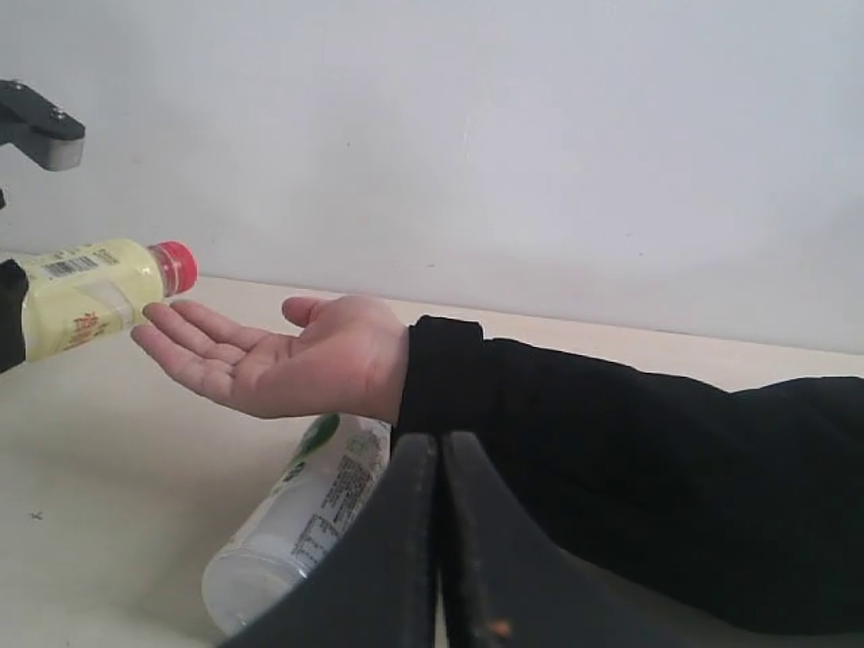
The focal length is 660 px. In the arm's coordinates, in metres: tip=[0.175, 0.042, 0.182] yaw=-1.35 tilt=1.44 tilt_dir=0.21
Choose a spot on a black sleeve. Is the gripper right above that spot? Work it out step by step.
Black sleeve: pixel (716, 498)
Going straight down, the gripper lands: below the picture
Error right in the picture: about 0.130 m
Error up in the picture: about 0.121 m
Picture right, in the arm's axes = (cos(yaw), sin(yaw)) = (cos(-1.35), sin(-1.35)) = (0.219, -0.976)
Picture up, in the arm's axes = (-sin(yaw), cos(yaw)) = (0.976, 0.219)
Move = error right * picture right + error up * picture up = 0.130 * (0.219, -0.976) + 0.121 * (0.976, 0.219) = (0.147, -0.100) m
Goal = tip + move = (0.175, 0.042) + (0.147, -0.100) = (0.322, -0.058) m
Distance to move = sqrt(0.147^2 + (-0.100)^2) = 0.178 m
Lined up (within 0.02 m)? 0.178 >= 0.02, so no
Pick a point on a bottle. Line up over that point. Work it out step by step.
Bottle: pixel (338, 465)
Going straight down, the gripper lands: below the picture
Error right in the picture: about -0.039 m
Error up in the picture: about 0.191 m
Picture right, in the arm's axes = (cos(yaw), sin(yaw)) = (cos(-1.35), sin(-1.35)) = (0.219, -0.976)
Picture up, in the arm's axes = (-sin(yaw), cos(yaw)) = (0.976, 0.219)
Move = error right * picture right + error up * picture up = -0.039 * (0.219, -0.976) + 0.191 * (0.976, 0.219) = (0.178, 0.080) m
Goal = tip + move = (0.175, 0.042) + (0.178, 0.080) = (0.353, 0.122) m
Distance to move = sqrt(0.178^2 + 0.080^2) = 0.195 m
Lined up before moving (within 0.02 m)? 0.195 >= 0.02, so no
